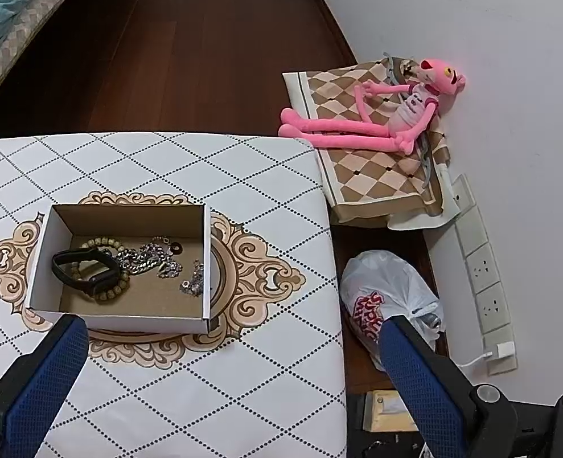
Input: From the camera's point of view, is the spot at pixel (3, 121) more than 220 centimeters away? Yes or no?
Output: no
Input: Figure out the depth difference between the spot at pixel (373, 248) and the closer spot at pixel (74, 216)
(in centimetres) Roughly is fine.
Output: The spot at pixel (373, 248) is farther by 58 centimeters.
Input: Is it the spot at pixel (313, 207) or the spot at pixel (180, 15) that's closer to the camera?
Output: The closer one is the spot at pixel (313, 207).
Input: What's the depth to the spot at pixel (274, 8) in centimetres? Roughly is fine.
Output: 157 centimeters.
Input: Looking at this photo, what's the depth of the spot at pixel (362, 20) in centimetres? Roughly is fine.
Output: Roughly 116 centimeters from the viewpoint.
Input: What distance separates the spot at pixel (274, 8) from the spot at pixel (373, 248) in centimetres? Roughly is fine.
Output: It comes to 138 centimeters.
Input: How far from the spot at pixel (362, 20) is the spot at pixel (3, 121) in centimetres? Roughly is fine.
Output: About 143 centimeters, straight-line.
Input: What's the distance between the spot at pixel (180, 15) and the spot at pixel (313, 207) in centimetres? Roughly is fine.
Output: They're about 149 centimeters apart.
